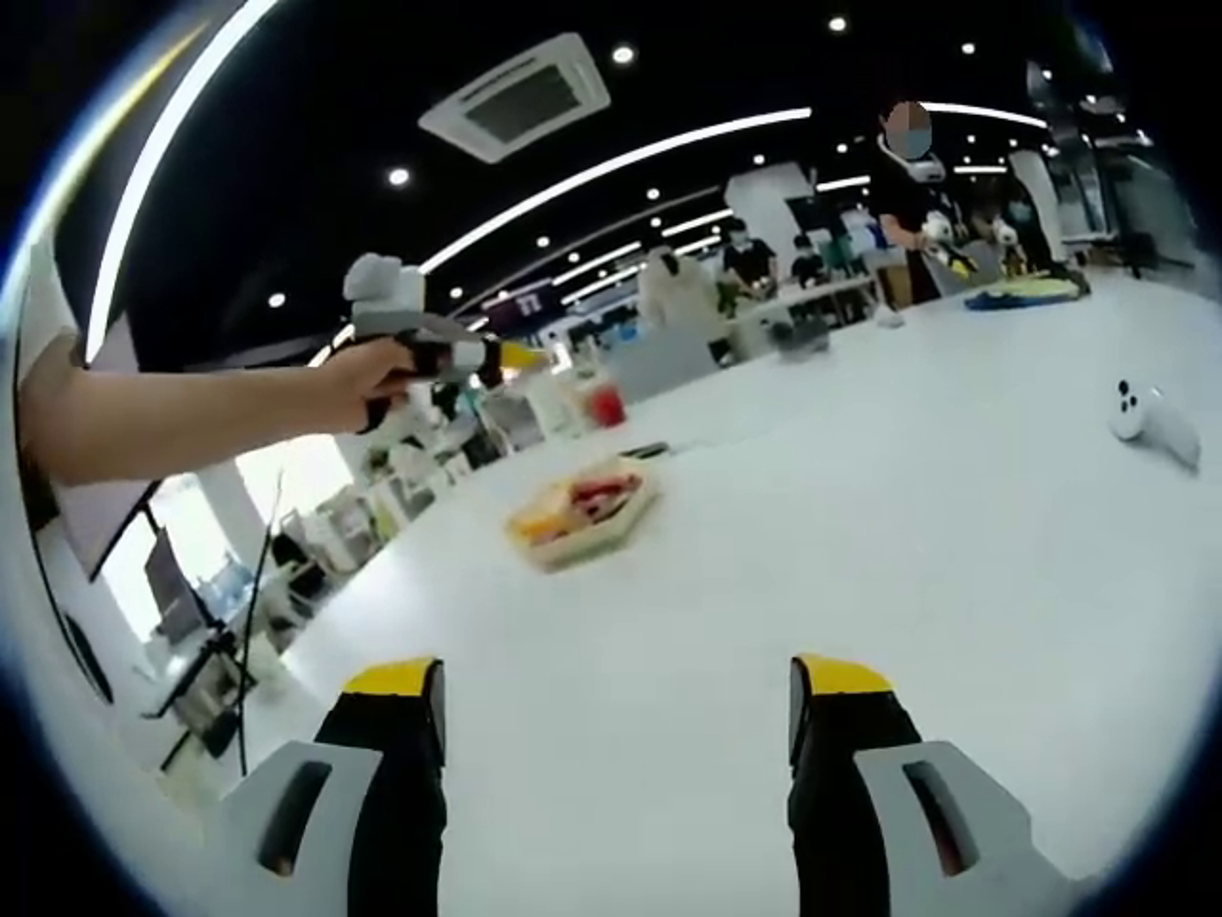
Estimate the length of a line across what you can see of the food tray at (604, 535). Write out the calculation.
Physical size ≈ 18.0 cm
Opposite edges: (517, 547), (656, 483)
Size in the image = √((656 - 517)² + (547 - 483)²) = 153 px
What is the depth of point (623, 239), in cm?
516.9
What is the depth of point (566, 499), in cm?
52.0
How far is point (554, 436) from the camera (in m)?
1.054
